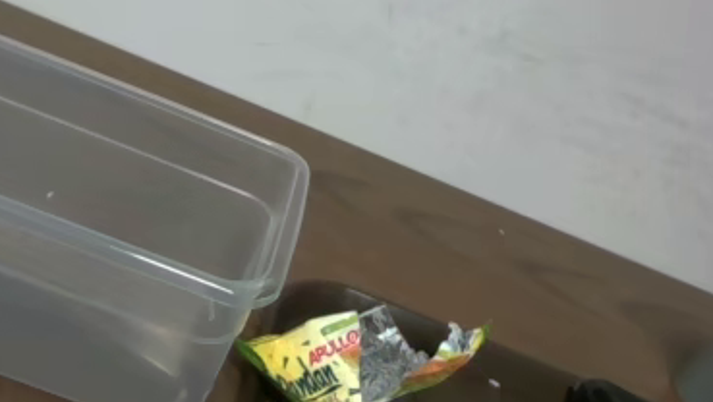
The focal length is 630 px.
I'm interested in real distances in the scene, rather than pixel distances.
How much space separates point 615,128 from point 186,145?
0.422 metres

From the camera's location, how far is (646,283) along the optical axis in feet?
2.059

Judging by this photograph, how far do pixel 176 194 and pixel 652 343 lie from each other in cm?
40.0

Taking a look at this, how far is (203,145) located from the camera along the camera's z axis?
0.330m

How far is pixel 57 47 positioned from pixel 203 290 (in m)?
0.440

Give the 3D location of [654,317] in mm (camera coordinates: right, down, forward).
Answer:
(249, 99, 570)

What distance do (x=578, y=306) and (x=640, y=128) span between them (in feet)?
0.592

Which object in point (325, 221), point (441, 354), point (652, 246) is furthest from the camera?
point (652, 246)

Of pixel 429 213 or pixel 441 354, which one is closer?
pixel 441 354

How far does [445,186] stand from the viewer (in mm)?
630

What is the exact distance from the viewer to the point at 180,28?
0.599 m

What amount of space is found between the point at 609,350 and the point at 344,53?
33.4 cm

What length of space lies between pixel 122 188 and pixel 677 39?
1.553 feet

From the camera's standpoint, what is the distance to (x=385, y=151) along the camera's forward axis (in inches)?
24.94

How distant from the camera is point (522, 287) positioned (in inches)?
20.60

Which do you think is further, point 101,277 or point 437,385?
point 437,385

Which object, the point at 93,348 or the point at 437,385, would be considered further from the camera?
the point at 437,385

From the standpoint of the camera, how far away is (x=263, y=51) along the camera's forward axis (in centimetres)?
60.1

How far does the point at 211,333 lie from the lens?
24.1 cm

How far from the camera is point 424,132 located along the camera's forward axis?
62.0 cm

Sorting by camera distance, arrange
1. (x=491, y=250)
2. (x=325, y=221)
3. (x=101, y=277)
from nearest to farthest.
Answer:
(x=101, y=277) < (x=325, y=221) < (x=491, y=250)

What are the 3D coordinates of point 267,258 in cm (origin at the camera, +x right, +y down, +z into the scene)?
(-3.8, 2.4, 26.1)

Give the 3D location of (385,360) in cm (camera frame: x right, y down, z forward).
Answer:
(1.5, 8.7, 34.9)
